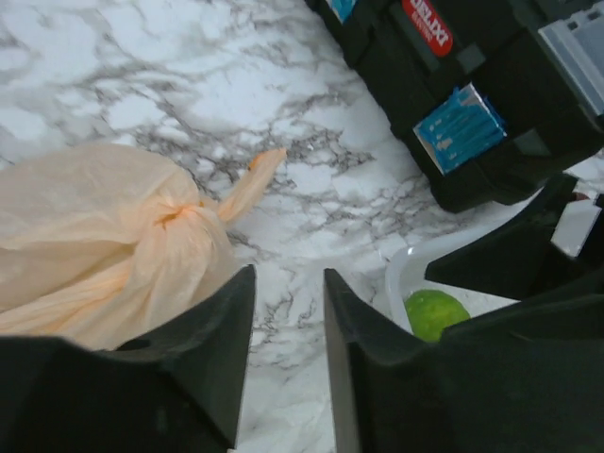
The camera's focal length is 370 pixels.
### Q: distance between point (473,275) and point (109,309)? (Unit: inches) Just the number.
9.8

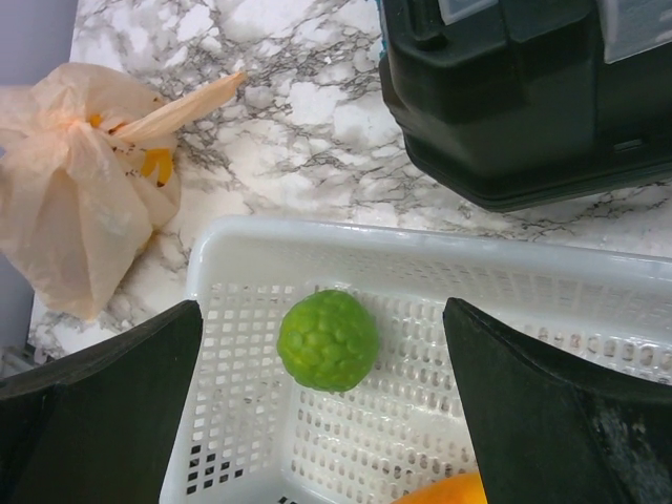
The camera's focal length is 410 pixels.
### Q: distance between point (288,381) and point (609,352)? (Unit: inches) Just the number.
9.7

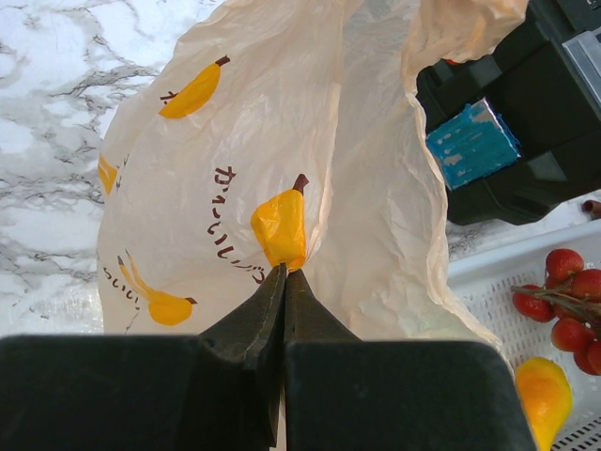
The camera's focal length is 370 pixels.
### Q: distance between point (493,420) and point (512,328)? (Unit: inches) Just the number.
20.6

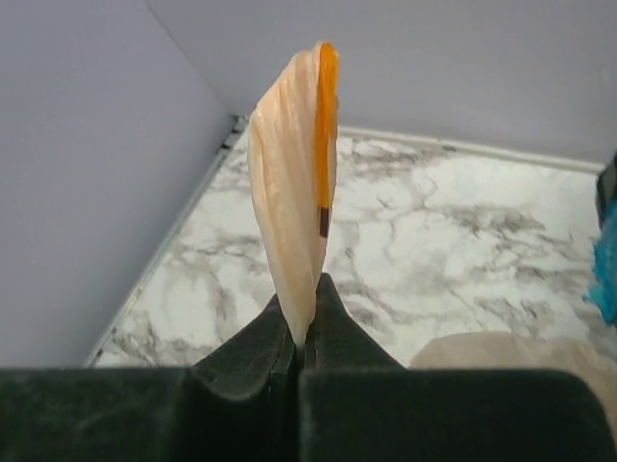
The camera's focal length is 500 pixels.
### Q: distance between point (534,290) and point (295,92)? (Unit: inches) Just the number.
16.7

